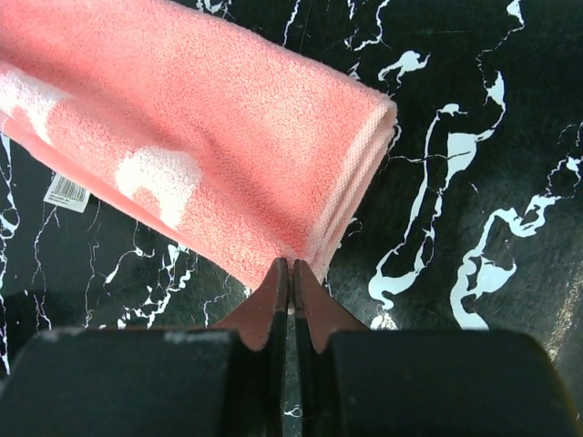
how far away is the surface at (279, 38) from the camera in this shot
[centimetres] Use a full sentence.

The estimated depth of the surface at (279, 38) from the camera is 18.6 cm.

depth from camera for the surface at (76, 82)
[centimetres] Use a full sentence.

Looking through the camera, the surface at (76, 82) is about 19.8 cm away.

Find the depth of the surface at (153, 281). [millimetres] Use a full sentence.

In camera coordinates, the surface at (153, 281) has a depth of 234 mm.

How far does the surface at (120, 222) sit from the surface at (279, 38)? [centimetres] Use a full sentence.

Measured point to point, the surface at (279, 38) and the surface at (120, 222) are 15.3 cm apart.

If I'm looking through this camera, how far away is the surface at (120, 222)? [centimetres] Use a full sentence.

The camera sees the surface at (120, 222) at a depth of 23.6 cm.

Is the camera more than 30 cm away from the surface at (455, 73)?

Nope.

